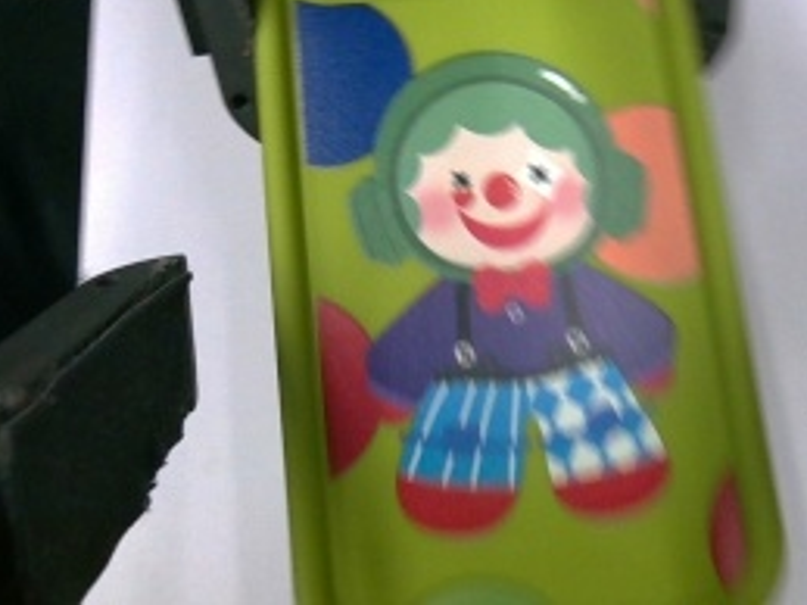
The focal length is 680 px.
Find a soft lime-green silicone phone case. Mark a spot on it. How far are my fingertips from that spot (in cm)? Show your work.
Where the fingertips would meet: pixel (493, 270), depth: about 11.2 cm
Soft lime-green silicone phone case: pixel (528, 463), depth: about 12.2 cm
Forward = object depth - fingertip depth = 12.2 - 11.2 = 1.0 cm
Right of the fingertips: about 0.7 cm
Down from the fingertips: about 3.5 cm
Distance = sqrt(forward^2 + right^2 + down^2) = sqrt(1.0^2 + 0.7^2 + 3.5^2) = 3.7 cm
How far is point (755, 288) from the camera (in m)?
0.201
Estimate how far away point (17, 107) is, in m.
0.336
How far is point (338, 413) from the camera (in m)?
0.125
